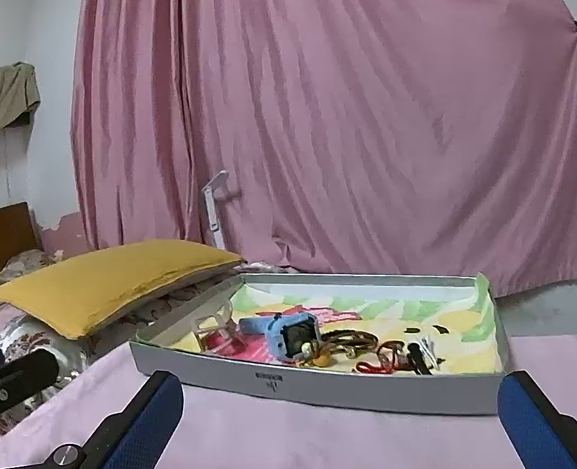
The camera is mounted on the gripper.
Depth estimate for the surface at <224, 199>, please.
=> 160.8 centimetres.
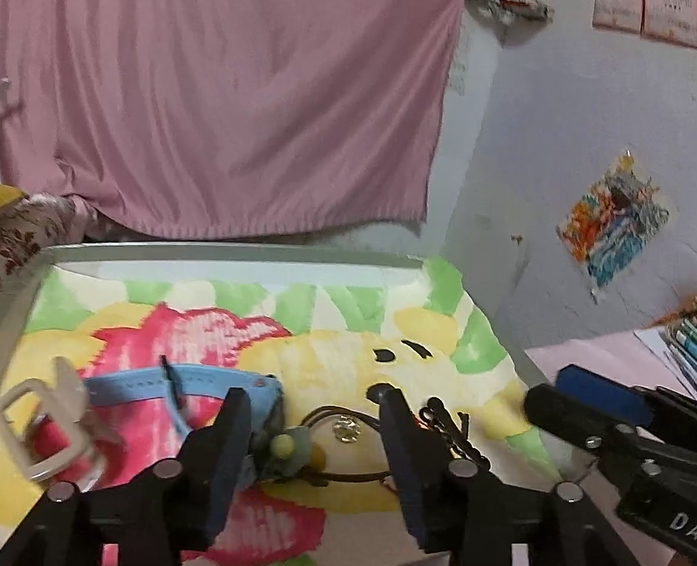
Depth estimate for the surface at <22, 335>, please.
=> 17.3 centimetres.
